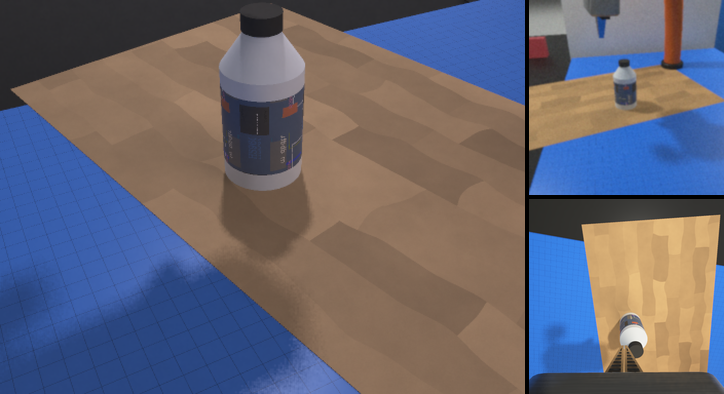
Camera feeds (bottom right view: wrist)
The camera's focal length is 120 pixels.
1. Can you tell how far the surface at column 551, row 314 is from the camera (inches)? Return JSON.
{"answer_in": 13.8}
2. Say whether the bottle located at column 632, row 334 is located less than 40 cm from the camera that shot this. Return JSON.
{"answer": true}
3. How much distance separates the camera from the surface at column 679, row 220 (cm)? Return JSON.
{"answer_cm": 31.2}
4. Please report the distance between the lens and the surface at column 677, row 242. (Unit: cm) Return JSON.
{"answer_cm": 32.3}
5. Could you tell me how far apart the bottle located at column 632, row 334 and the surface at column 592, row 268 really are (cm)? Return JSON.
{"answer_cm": 19.8}
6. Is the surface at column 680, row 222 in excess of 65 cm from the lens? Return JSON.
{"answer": false}
